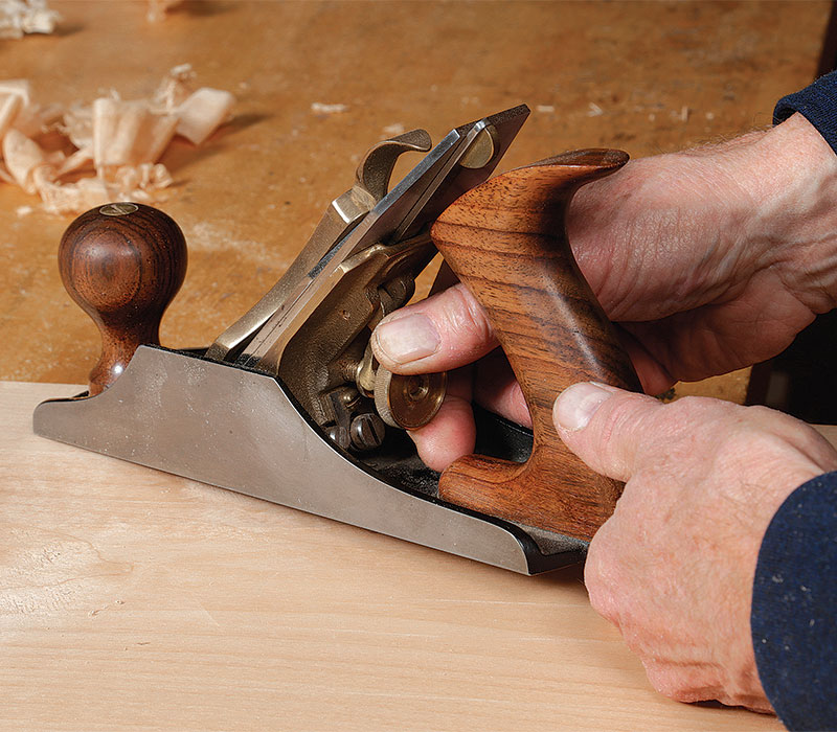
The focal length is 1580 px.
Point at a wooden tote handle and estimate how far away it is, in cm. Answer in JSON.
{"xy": [535, 338], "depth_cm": 46.3}
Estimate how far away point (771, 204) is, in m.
0.53
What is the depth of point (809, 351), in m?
0.68
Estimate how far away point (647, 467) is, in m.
0.42
